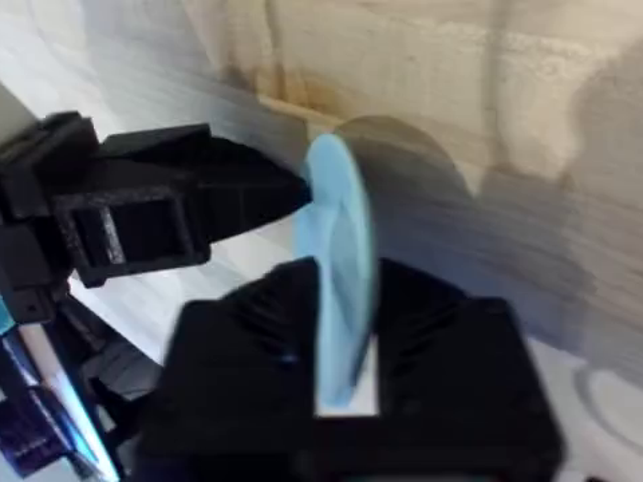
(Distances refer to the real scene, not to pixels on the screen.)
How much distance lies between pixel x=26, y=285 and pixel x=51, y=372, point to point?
151.8 cm
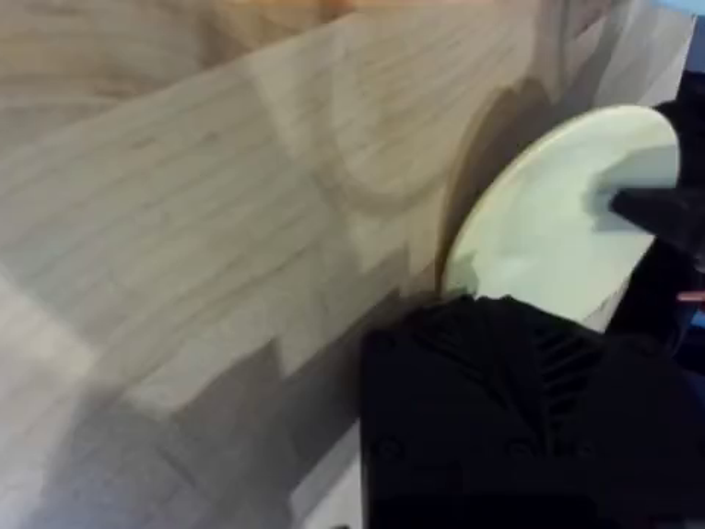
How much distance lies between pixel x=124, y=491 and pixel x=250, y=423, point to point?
3.3 cm
